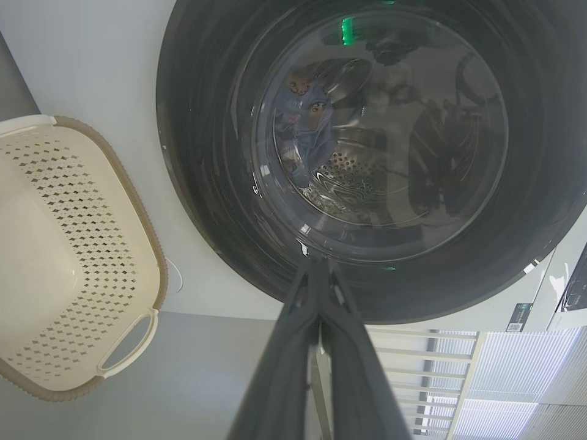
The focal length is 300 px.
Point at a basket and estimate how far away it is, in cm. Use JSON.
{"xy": [51, 275], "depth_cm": 42.2}
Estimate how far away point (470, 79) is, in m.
0.30
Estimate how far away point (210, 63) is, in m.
0.30
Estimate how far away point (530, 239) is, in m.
0.33
